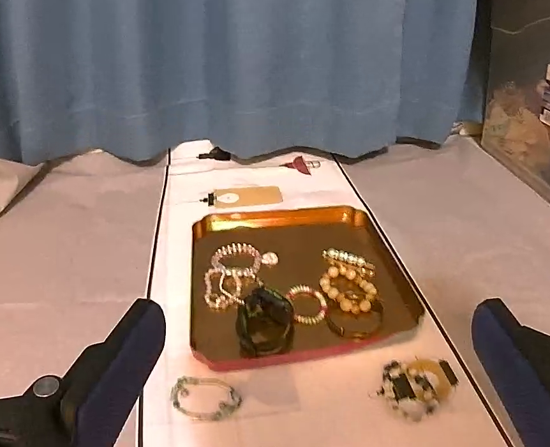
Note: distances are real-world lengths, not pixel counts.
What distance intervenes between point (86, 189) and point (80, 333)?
33.6cm

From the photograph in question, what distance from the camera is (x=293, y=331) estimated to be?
41.1cm

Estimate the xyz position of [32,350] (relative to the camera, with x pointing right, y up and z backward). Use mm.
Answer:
(-278, -148, -369)

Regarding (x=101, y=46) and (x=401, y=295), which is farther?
(x=101, y=46)

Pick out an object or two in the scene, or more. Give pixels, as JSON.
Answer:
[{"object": "green beaded bracelet", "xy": [205, 398]}, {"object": "pearl strand", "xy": [224, 278]}, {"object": "cream bead bracelet", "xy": [349, 290]}, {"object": "small pink beaded bracelet", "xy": [307, 304]}, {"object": "amber ring", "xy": [416, 386]}, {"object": "dark green bangle", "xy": [263, 319]}]

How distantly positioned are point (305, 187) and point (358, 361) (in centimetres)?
35.1

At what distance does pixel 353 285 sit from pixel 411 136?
18.16 inches

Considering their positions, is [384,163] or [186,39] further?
[384,163]

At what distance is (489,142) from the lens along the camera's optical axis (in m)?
0.773

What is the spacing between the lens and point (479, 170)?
2.272 feet

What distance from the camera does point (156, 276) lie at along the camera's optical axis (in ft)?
1.580

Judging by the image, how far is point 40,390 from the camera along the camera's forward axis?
2.91 inches

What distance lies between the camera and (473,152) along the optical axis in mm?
752

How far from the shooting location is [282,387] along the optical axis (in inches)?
13.85

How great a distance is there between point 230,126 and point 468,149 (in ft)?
1.677

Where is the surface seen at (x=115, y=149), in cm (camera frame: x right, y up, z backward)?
(-31.2, 13.7, -70.7)

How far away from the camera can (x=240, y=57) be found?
0.599 m

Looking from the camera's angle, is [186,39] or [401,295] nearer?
[401,295]
